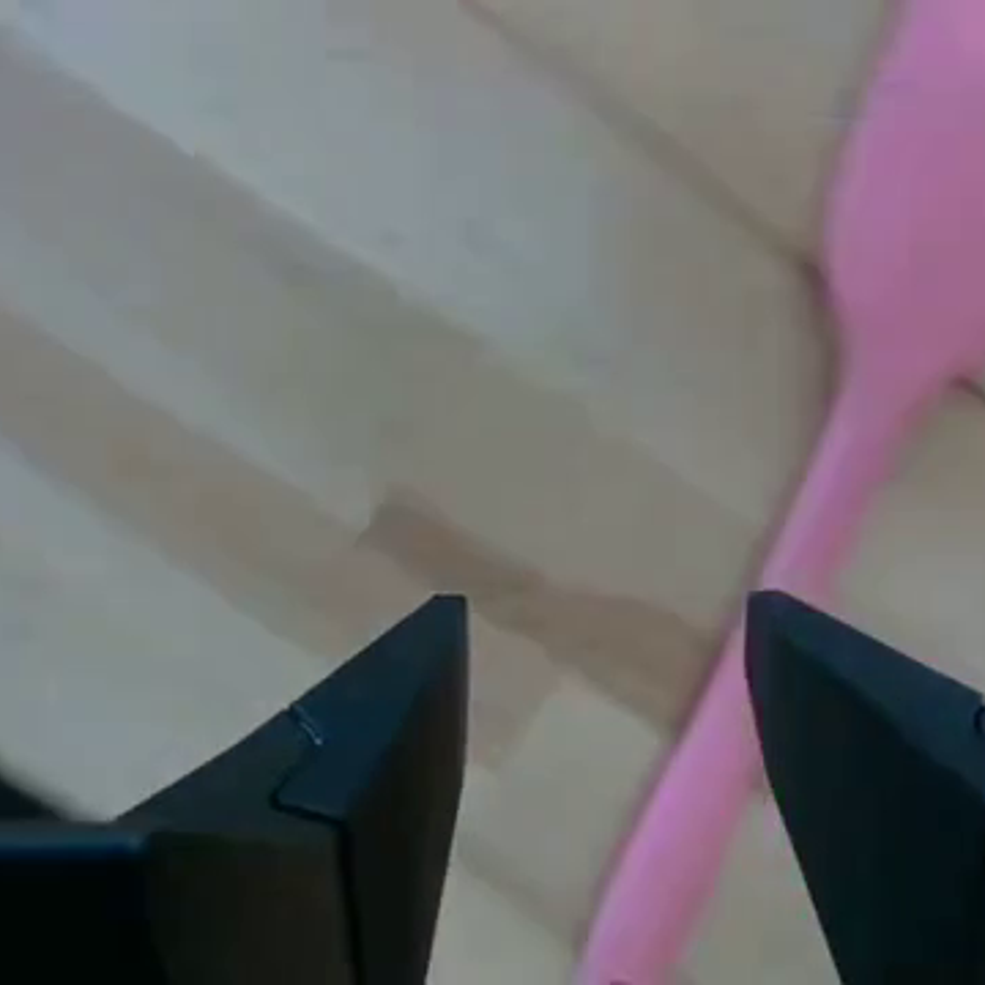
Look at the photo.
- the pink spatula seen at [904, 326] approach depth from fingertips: 1.8 inches
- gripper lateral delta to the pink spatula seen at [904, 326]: right by 1.9 inches
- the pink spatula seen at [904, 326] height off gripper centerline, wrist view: up by 1.2 inches
